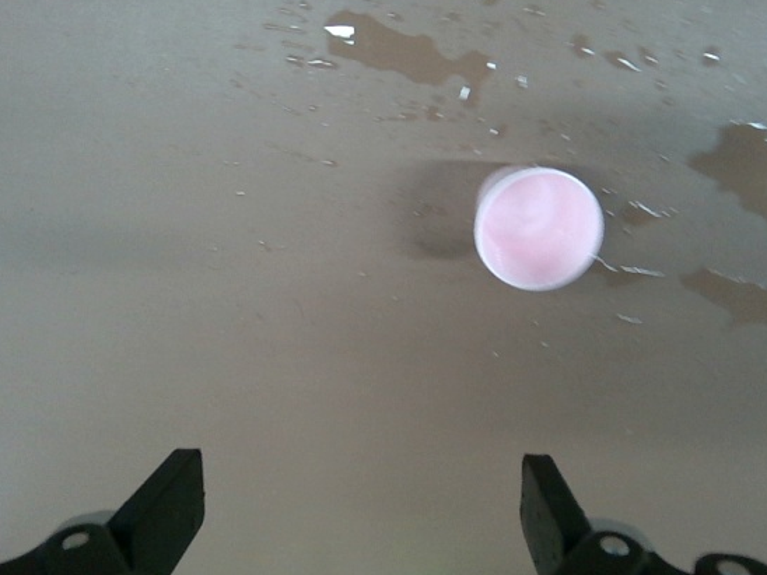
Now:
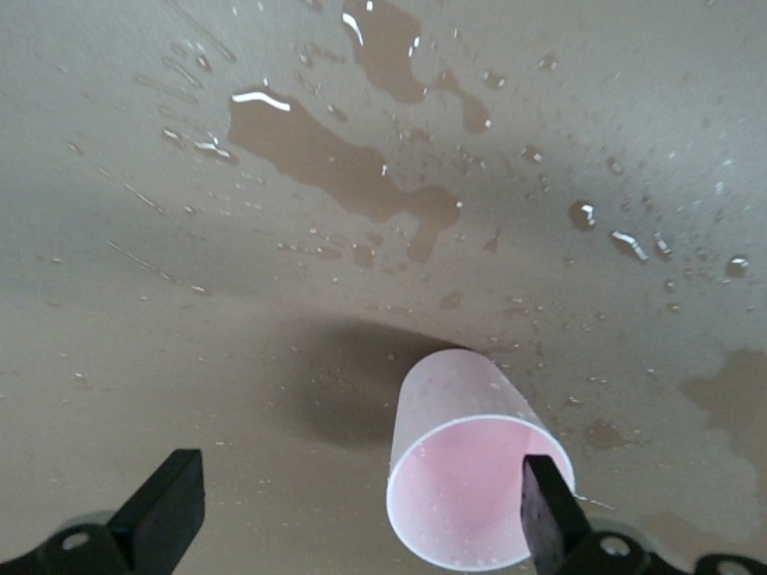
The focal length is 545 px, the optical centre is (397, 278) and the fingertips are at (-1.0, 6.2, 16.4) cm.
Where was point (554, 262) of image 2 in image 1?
[569, 86]
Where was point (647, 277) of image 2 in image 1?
[641, 82]
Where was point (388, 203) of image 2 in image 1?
[442, 71]
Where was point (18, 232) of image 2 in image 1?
[211, 150]
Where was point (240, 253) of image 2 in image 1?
[350, 131]
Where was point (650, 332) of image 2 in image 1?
[653, 124]
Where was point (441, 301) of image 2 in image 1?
[493, 134]
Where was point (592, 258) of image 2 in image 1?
[596, 76]
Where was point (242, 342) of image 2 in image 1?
[363, 195]
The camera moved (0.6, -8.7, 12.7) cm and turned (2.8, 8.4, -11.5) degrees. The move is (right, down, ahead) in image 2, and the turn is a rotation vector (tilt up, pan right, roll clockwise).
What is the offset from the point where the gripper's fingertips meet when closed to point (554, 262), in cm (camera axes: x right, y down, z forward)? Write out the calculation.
Same point in image 1: (569, 86)
Lens distortion: small
With the camera's turn undone = (569, 86) rotated by (-2.8, -8.4, 11.5) degrees = (513, 150)
Disparity in y = 150 - 262 = -112 px
Pixels from centre = 150 - 278 = -128 px
Depth = (focal length × move down - pixels from centre × move ahead) / disparity = (545 × (-8.7) - (-128) × 12.7) / (-112) = (-4741.5 - (-1625.6)) / (-112) = -3115.9 / (-112) = 27.8 cm
Right of the camera = (x - centre x) × depth / focal length = (554 - 397) × 27.8 / 545 = 8.0 cm
Down from the camera = (y - centre y) × depth / focal length = (262 - 278) × 27.8 / 545 = -0.8 cm
Offset = (right, down, depth) - fingertips = (8.0, -0.8, 27.8) - (-1.0, 6.2, 16.4) = (9.0, -7.0, 11.4) cm
If I closed now, would that point be between the fingertips? no
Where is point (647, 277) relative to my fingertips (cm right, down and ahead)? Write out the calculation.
Same point in image 1: (641, 82)
Lens distortion: small
With the camera's turn undone = (641, 82) rotated by (-2.8, -8.4, 11.5) degrees = (577, 162)
Disparity in y = 162 - 277 = -115 px
Pixels from centre = 162 - 278 = -116 px
Depth = (focal length × move down - pixels from centre × move ahead) / disparity = (545 × (-8.7) - (-116) × 12.7) / (-115) = (-4741.5 - (-1473.2)) / (-115) = -3268.3 / (-115) = 28.4 cm
Right of the camera = (x - centre x) × depth / focal length = (647 - 397) × 28.4 / 545 = 13.0 cm
Down from the camera = (y - centre y) × depth / focal length = (277 - 278) × 28.4 / 545 = -0.1 cm
Offset = (right, down, depth) - fingertips = (13.0, -0.1, 28.4) - (-1.0, 6.2, 16.4) = (14.0, -6.3, 12.0) cm
If I closed now, would that point be between the fingertips? no
